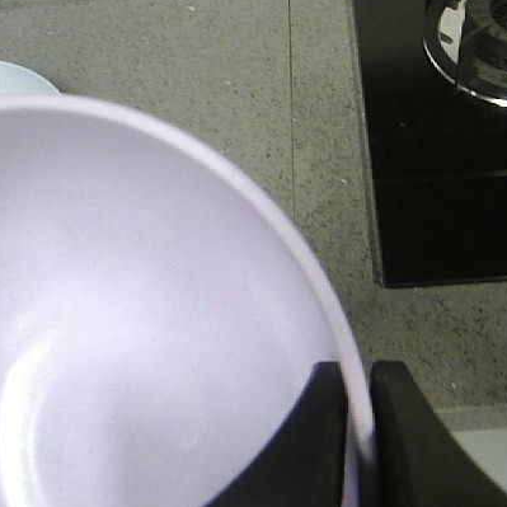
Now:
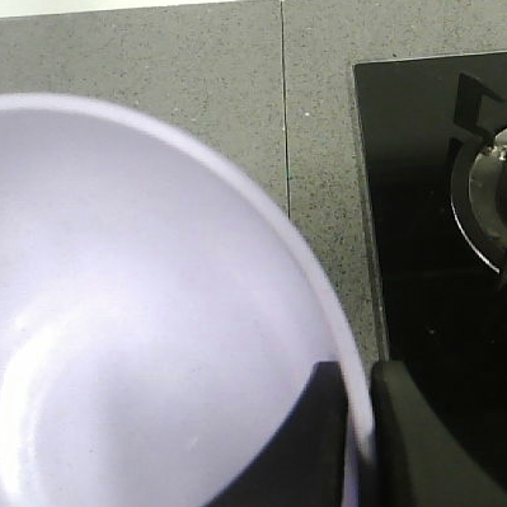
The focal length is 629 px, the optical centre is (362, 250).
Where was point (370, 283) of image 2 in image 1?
[355, 92]
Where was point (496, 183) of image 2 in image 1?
[461, 26]
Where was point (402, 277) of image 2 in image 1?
[381, 88]
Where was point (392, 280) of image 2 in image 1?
[372, 90]
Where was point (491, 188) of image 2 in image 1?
[455, 28]
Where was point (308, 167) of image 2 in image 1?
[306, 16]
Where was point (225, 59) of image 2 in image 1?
out of view
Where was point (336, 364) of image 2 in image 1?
on the gripper
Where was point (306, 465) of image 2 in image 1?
on the gripper
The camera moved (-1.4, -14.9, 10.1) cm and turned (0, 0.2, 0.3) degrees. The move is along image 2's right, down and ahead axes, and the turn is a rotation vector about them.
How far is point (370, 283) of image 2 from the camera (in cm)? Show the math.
Same point in image 1: (355, 92)
Lens distortion: small
Corrected for the turn = (355, 92) rotated by (0, -0.2, -0.3) degrees = (352, 92)
Shift in y = 92 − 283 = -191 px
Pixels from centre = 92 − 250 = -158 px
Depth = (focal length × move down − pixels from centre × move ahead) / shift = (629 × (-14.9) − (-158) × 10.1) / (-191) = (-9372.1 − (-1595.8)) / (-191) = -7776.3 / (-191) = 40.7 cm
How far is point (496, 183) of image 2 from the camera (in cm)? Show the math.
Same point in image 1: (461, 26)
Lens distortion: small
Corrected for the turn = (461, 26) rotated by (0, -0.2, -0.3) degrees = (458, 26)
Shift in y = 26 − 183 = -157 px
Pixels from centre = 26 − 250 = -224 px
Depth = (focal length × move down − pixels from centre × move ahead) / shift = (629 × (-14.9) − (-224) × 10.1) / (-157) = (-9372.1 − (-2262.4)) / (-157) = -7109.7 / (-157) = 45.3 cm
